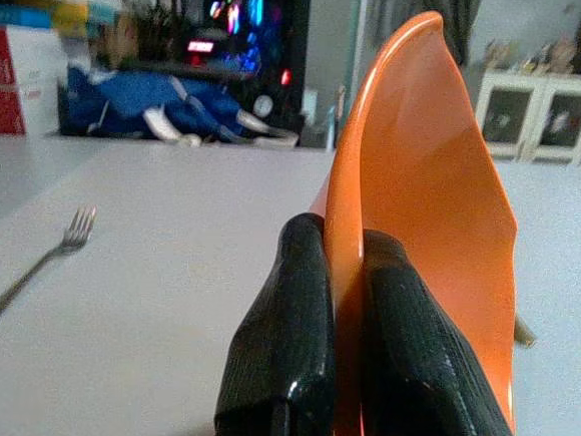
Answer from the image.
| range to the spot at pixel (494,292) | 205 mm |
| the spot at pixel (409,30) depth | 109 mm |
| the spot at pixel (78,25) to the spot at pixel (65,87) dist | 139 mm |
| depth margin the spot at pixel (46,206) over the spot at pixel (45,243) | 80 mm |
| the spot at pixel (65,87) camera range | 935 mm |
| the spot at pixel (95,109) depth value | 903 mm |
